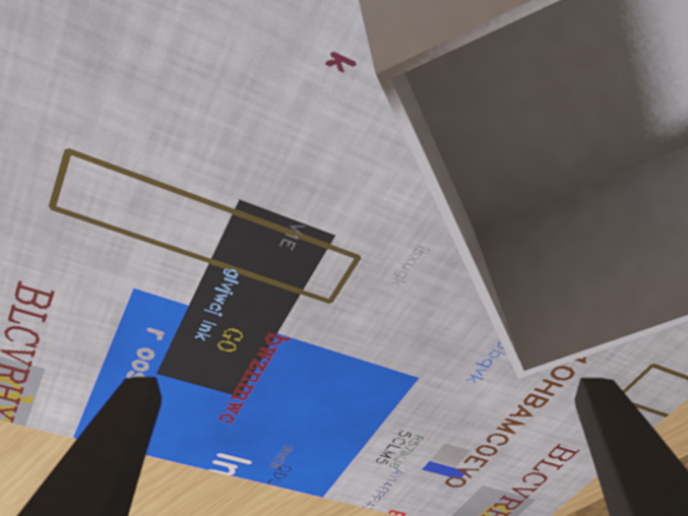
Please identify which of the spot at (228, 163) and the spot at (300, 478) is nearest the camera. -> The spot at (228, 163)
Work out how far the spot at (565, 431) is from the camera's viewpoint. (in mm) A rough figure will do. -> 410 mm
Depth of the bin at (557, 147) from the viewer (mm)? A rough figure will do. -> 286 mm
